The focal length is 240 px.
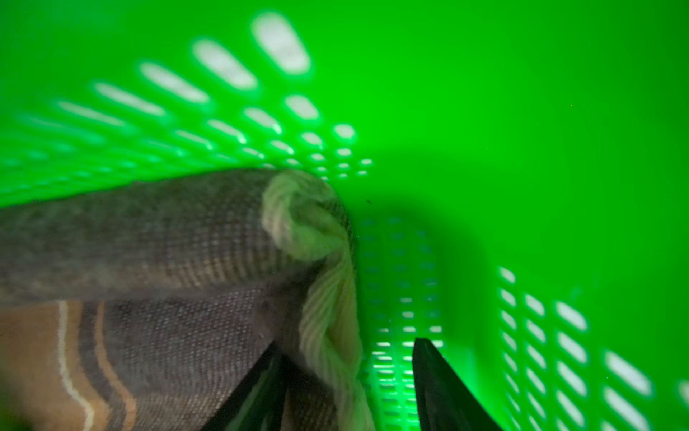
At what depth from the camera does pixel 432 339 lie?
4.55 inches

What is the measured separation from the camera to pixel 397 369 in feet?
0.40

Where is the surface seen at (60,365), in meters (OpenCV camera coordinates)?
(-0.144, 0.071, 0.122)

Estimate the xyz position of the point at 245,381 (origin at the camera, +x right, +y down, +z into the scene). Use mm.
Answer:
(-30, 48, 74)

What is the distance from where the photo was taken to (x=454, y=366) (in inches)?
4.66

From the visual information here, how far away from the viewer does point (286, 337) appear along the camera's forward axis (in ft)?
0.28

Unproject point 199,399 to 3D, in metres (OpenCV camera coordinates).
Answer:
(-0.071, 0.084, 0.118)

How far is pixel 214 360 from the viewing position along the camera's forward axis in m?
0.12

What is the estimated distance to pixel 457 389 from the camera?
6.8cm

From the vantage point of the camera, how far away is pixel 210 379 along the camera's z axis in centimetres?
11.6

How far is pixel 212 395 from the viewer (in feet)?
0.39

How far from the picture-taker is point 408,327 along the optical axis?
117 mm
